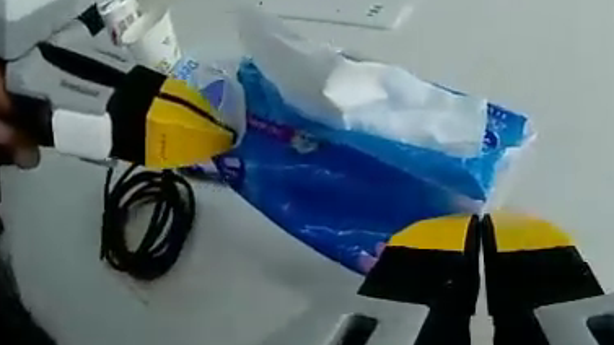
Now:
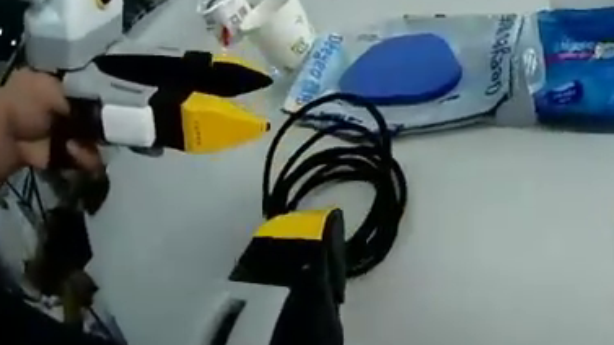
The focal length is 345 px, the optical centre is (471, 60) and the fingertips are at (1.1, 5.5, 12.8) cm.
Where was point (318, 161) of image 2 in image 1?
[142, 179]
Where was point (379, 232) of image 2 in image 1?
[165, 250]
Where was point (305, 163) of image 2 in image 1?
[134, 178]
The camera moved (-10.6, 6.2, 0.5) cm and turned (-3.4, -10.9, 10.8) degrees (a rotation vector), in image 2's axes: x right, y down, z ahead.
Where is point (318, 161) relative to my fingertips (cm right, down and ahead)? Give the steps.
Same point in image 1: (142, 179)
Lens distortion: too large to triangulate
Depth by eye ≈ 23.3 cm
Right of the camera ≈ -11.5 cm
Down from the camera ≈ 7.6 cm
From the fingertips = (right, down, depth) - fingertips = (-11.5, 7.6, 23.3) - (1.1, 5.5, 12.8) = (-12.6, 2.1, 10.5) cm
If I closed now, would that point be between the fingertips? no
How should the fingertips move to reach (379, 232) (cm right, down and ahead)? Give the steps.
Same point in image 1: (165, 250)
Lens distortion: too large to triangulate
Depth by eye ≈ 18.4 cm
Right of the camera ≈ -5.6 cm
Down from the camera ≈ 10.4 cm
From the fingertips = (right, down, depth) - fingertips = (-5.6, 10.4, 18.4) - (1.1, 5.5, 12.8) = (-6.7, 4.9, 5.6) cm
If I closed now, would that point be between the fingertips? no
